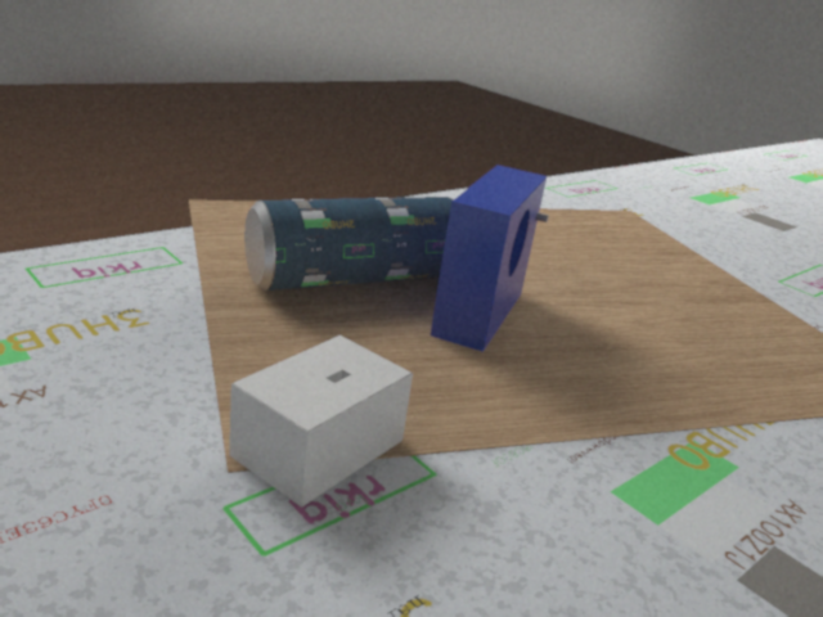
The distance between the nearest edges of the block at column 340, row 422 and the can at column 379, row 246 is 99 millimetres.
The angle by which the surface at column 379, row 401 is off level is 90 deg.
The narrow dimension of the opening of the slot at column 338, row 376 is 5 millimetres.
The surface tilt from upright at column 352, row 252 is 9 deg.
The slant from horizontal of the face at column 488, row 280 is 90 deg.
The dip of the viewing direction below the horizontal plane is 26 deg.
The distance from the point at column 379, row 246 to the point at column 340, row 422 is 179 millimetres.
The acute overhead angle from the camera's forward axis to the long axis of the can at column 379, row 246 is 61 deg.
